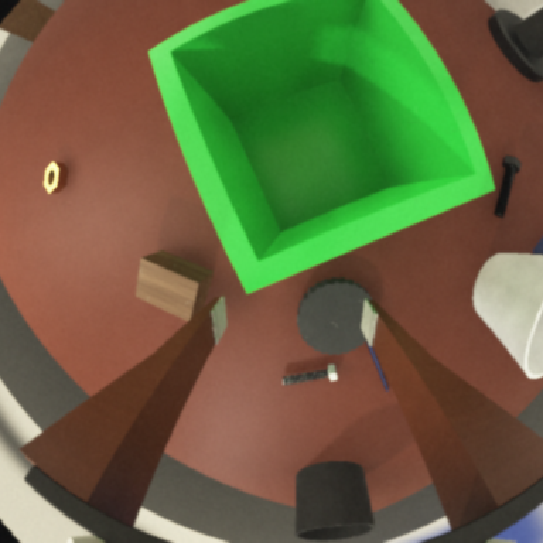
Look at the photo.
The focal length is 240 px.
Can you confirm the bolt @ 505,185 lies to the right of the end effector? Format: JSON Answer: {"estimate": true}
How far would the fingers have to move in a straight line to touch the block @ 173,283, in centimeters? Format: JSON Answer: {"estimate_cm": 7.7}
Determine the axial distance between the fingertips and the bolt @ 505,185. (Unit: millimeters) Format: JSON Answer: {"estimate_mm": 29}
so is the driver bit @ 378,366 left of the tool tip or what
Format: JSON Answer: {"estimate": false}
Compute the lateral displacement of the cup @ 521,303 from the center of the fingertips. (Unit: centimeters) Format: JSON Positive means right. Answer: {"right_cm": 13.9}
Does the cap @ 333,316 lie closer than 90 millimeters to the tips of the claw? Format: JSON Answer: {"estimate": true}
